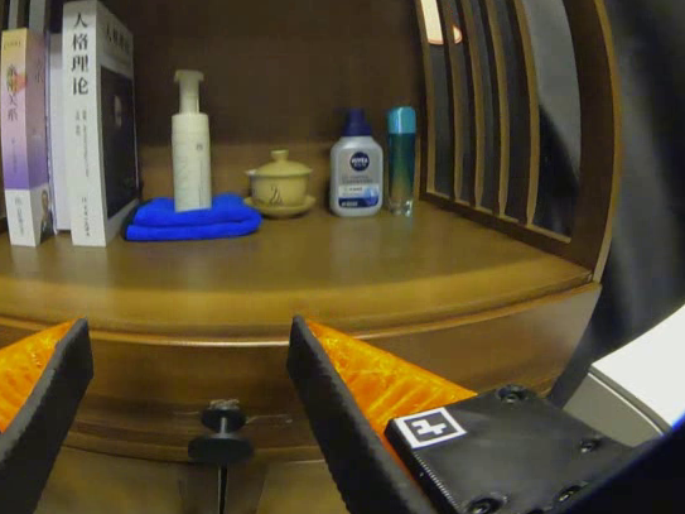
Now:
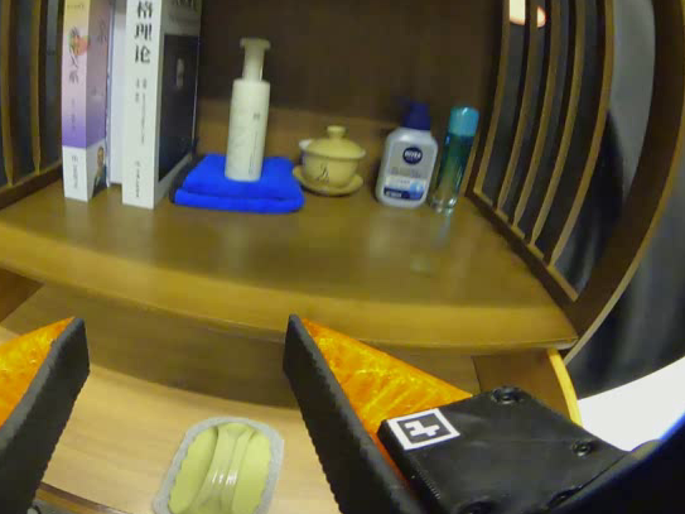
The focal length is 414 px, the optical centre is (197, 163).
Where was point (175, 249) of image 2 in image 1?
[134, 276]
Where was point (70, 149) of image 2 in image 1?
[13, 192]
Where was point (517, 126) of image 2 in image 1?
[455, 121]
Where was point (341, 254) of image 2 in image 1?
[309, 262]
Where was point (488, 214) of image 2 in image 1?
[448, 205]
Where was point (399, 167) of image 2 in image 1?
[348, 175]
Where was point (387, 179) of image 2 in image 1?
[340, 190]
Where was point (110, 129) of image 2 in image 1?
[53, 171]
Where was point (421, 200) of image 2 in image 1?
[378, 205]
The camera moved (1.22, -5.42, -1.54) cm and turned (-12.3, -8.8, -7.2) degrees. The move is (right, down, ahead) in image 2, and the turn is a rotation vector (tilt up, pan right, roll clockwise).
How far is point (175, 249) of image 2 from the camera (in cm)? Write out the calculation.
In image 1: (134, 276)
Lens distortion: too large to triangulate
Depth by eye ≈ 33.3 cm
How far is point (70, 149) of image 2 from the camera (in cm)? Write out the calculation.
In image 1: (13, 192)
Lens distortion: too large to triangulate
Depth by eye ≈ 40.1 cm
